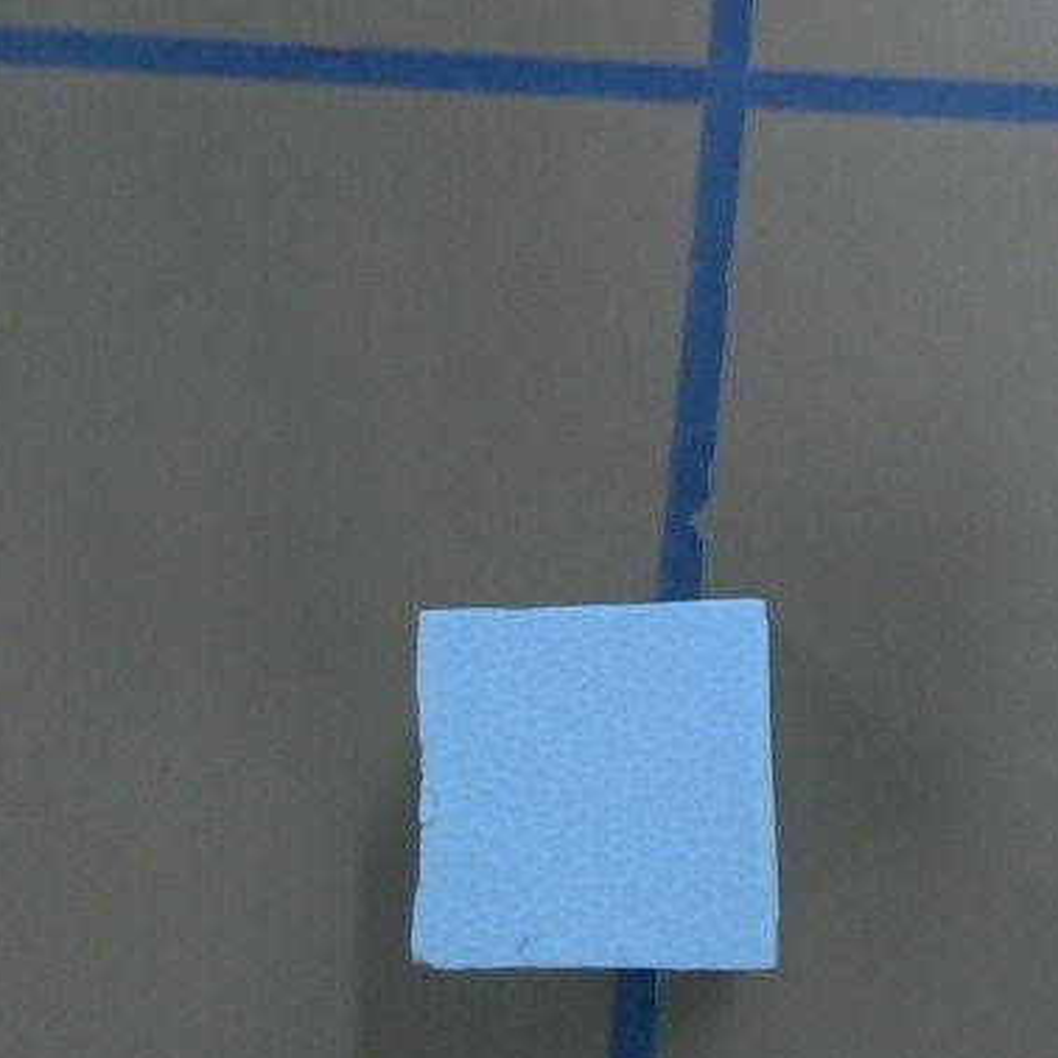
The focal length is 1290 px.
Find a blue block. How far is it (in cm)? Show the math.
Location: (597, 785)
Edge pixels: (594, 608), (594, 967)
Size in pixels = 967 - 608 = 359 px
Actual size ≈ 6.2 cm
Depth = focal length * actual size / size in pixels = 1290 * 6.2 / 359 = 22.3 cm
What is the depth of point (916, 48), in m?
0.30
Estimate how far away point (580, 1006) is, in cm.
27.1
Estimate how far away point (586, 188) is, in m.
0.30
